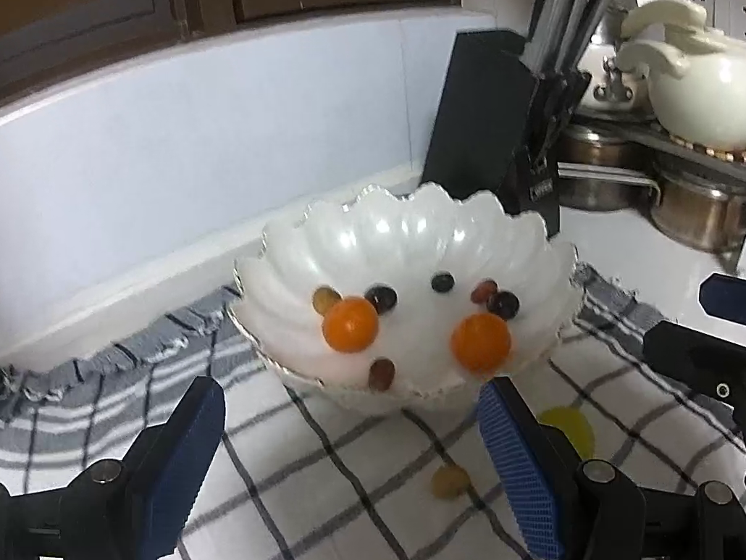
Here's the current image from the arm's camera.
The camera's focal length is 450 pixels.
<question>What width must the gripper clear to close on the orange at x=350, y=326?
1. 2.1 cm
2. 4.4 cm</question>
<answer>2. 4.4 cm</answer>
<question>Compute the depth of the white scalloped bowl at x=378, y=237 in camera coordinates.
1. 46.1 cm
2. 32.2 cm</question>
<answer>1. 46.1 cm</answer>
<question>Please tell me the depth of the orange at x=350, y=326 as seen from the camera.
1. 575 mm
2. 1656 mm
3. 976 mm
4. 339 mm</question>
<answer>4. 339 mm</answer>
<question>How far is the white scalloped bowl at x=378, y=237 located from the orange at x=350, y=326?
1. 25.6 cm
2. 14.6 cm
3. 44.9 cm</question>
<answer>2. 14.6 cm</answer>
